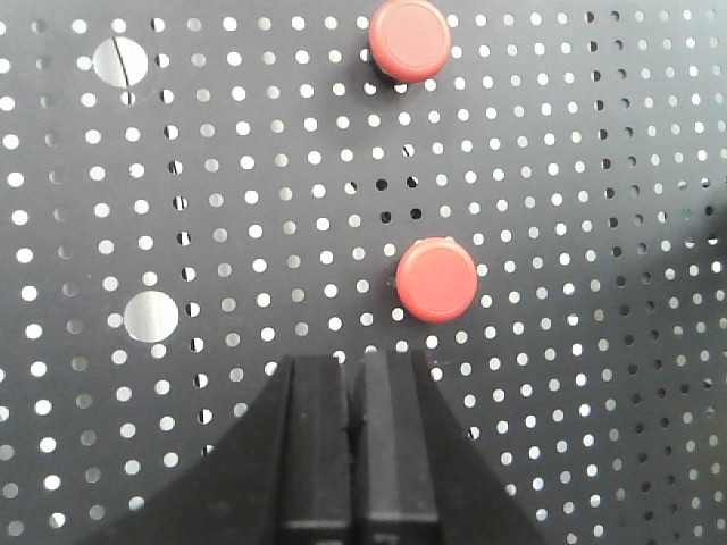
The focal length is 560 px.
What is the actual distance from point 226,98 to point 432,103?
99 millimetres

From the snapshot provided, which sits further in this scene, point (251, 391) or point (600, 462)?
point (600, 462)

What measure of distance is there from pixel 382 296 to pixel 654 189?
16.9cm

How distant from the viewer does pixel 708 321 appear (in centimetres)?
32.2

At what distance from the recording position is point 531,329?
29.1cm

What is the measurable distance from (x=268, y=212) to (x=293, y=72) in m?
0.067

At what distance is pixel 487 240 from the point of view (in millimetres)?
285

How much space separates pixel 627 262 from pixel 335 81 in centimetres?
18.5

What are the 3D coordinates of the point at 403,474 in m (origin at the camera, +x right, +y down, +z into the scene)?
(0.007, 0.031, 0.078)

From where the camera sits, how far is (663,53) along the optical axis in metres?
0.315

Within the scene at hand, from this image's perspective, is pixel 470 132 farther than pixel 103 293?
Yes

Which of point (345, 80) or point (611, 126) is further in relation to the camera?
point (611, 126)

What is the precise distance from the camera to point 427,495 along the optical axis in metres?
0.074

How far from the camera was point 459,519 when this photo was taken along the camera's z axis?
68 mm

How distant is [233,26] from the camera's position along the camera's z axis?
25.7cm

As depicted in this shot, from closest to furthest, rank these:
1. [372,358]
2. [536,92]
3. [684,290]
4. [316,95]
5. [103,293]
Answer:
[372,358] → [103,293] → [316,95] → [536,92] → [684,290]

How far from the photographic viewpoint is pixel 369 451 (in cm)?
8.5

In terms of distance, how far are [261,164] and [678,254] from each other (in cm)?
23.7

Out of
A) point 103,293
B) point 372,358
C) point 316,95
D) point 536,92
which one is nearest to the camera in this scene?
point 372,358

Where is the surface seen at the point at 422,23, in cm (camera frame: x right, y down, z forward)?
(3.2, -10.2, 25.2)

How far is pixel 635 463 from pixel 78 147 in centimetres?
32.3

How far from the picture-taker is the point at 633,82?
1.012 ft

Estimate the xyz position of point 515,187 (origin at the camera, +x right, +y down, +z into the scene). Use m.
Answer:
(0.084, -0.032, 0.289)
